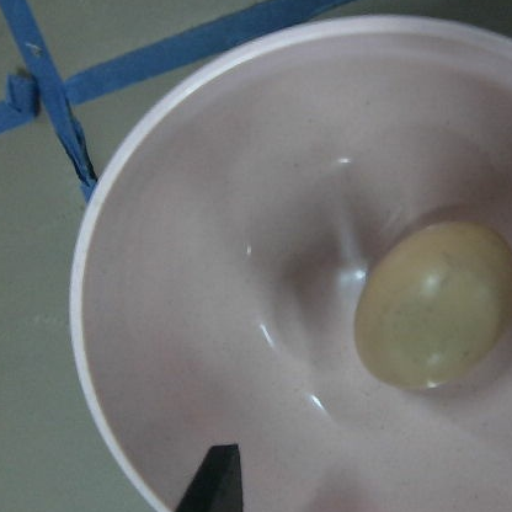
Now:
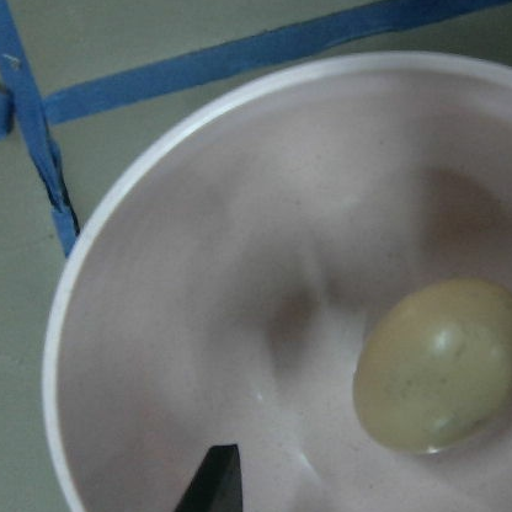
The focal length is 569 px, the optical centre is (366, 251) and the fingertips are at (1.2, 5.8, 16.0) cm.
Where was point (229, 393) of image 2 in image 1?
[247, 345]
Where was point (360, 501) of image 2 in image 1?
[372, 441]
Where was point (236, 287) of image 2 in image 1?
[247, 244]
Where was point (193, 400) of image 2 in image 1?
[215, 353]
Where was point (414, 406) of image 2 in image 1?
[411, 345]
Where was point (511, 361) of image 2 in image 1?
[499, 296]
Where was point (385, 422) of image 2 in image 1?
[387, 362]
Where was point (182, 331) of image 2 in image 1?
[199, 289]
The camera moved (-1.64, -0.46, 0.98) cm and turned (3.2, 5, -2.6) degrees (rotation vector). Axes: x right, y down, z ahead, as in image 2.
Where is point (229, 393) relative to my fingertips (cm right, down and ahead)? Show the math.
In image 1: (247, 345)
Lens distortion: small
Corrected for the turn = (247, 345) rotated by (-3.2, -5, 2.6) degrees = (187, 374)
Disparity in x = 187 - 229 = -42 px
Pixels from centre = 187 - 366 = -179 px
Depth = (focal length * move right - pixels from centre * move ahead) / disparity = (569 * (-1.64) - (-179) * 0.98) / (-42) = (-933.16 - (-175.42)) / (-42) = -757.74 / (-42) = 18.0 cm
Right of the camera = (x - centre x) * depth / focal length = (229 - 366) * 18.0 / 569 = -4.3 cm
Down from the camera = (y - centre y) * depth / focal length = (393 - 251) * 18.0 / 569 = 4.5 cm
Offset = (right, down, depth) - fingertips = (-4.3, 4.5, 18.0) - (1.2, 5.8, 16.0) = (-5.5, -1.3, 2.0) cm
Between the fingers? no
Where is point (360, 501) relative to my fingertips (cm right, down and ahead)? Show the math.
In image 1: (372, 441)
Lens distortion: small
Corrected for the turn = (372, 441) rotated by (-3.2, -5, 2.6) degrees = (312, 477)
Disparity in x = 312 - 360 = -48 px
Pixels from centre = 312 - 366 = -54 px
Depth = (focal length * move right - pixels from centre * move ahead) / disparity = (569 * (-1.64) - (-54) * 0.98) / (-48) = (-933.16 - (-52.92)) / (-48) = -880.24 / (-48) = 18.3 cm
Right of the camera = (x - centre x) * depth / focal length = (360 - 366) * 18.3 / 569 = -0.2 cm
Down from the camera = (y - centre y) * depth / focal length = (501 - 251) * 18.3 / 569 = 8.0 cm
Offset = (right, down, depth) - fingertips = (-0.2, 8.0, 18.3) - (1.2, 5.8, 16.0) = (-1.4, 2.2, 2.3) cm
Between the fingers? no
